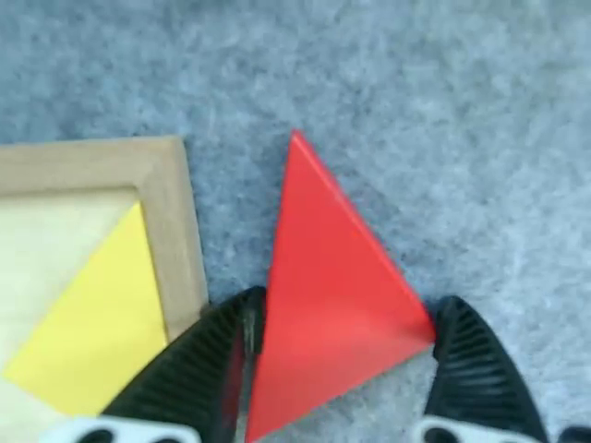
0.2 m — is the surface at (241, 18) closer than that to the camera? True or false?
true
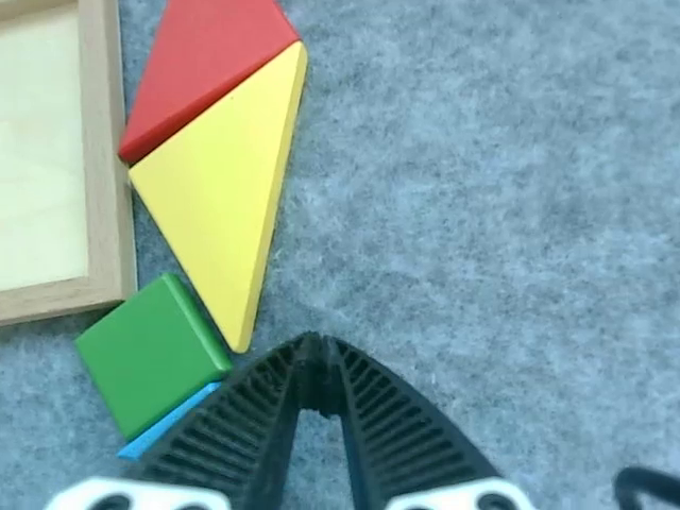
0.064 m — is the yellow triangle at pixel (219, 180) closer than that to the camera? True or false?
false
